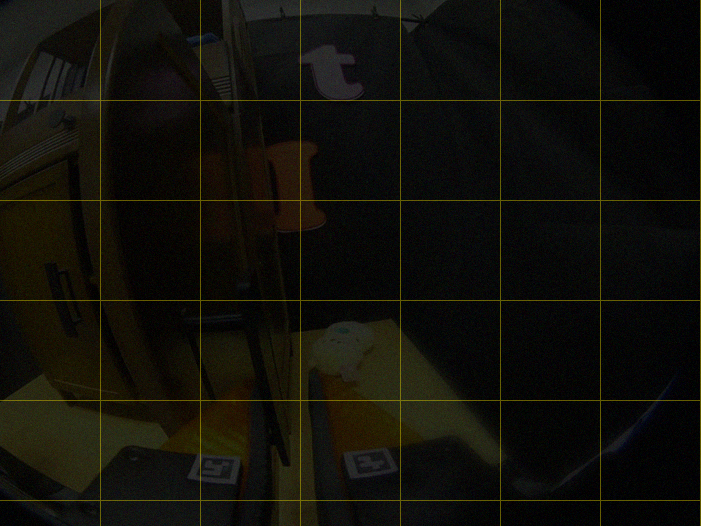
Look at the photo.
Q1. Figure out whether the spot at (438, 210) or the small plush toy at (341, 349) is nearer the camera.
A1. The small plush toy at (341, 349)

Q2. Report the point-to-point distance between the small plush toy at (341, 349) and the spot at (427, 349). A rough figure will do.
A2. 43 cm

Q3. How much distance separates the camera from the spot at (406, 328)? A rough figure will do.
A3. 88 cm

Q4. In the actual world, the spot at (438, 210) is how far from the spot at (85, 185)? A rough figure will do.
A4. 82 cm

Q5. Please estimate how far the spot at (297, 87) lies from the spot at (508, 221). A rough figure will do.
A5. 75 cm

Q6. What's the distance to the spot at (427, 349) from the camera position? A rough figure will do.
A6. 90 cm

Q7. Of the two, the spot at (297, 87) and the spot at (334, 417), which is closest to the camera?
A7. The spot at (334, 417)

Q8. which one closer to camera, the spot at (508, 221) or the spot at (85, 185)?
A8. The spot at (85, 185)

